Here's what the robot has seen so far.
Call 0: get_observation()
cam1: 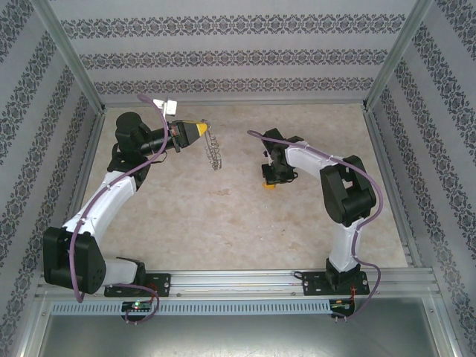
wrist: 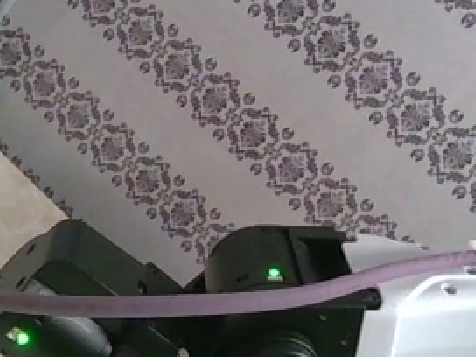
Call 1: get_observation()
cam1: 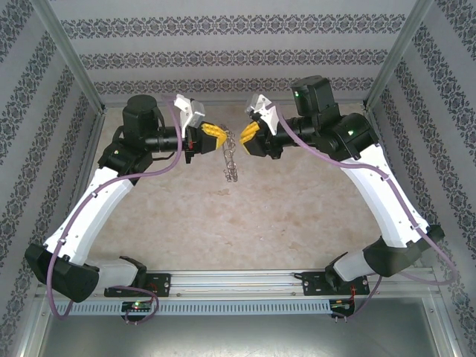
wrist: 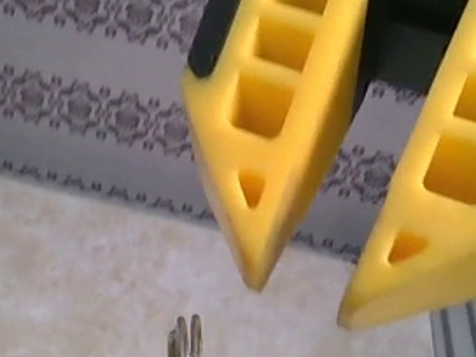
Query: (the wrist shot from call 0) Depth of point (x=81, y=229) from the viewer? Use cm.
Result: 31.5cm
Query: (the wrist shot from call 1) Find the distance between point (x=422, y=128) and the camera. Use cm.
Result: 11.6cm
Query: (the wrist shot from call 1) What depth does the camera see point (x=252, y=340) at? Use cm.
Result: 65.5cm
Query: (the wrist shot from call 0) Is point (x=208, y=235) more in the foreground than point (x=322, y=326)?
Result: no
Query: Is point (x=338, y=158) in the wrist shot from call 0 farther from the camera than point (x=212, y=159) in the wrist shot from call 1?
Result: yes
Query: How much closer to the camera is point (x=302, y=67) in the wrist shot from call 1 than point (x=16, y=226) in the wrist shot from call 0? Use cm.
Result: 58.4cm
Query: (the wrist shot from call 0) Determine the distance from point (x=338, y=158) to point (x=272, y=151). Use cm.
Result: 7.6cm
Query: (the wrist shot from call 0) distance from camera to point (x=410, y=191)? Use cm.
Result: 76.7cm
